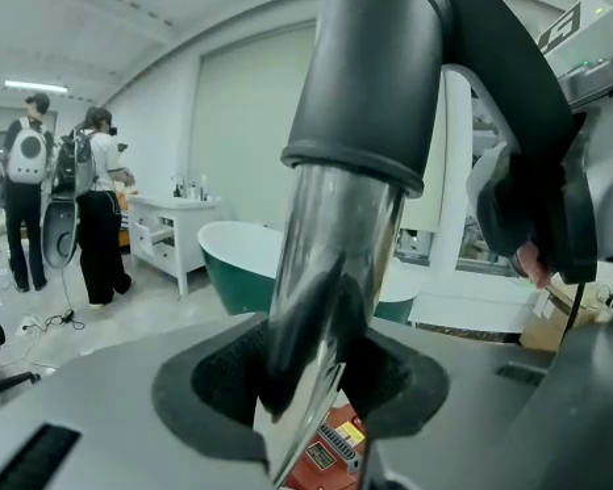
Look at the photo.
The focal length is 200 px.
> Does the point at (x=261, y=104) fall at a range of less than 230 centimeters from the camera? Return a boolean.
true
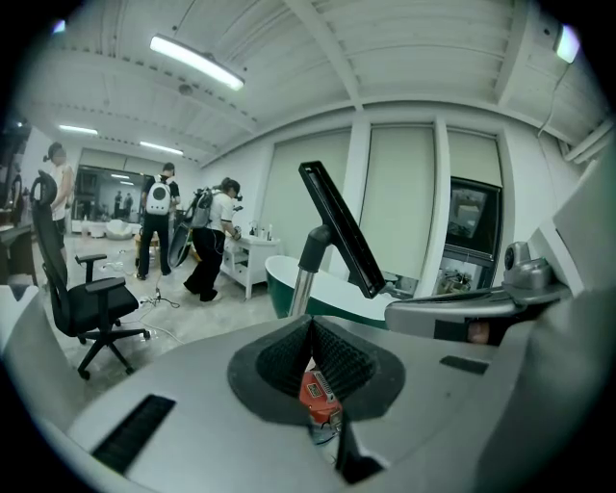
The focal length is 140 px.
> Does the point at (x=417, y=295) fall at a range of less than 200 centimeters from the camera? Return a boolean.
true
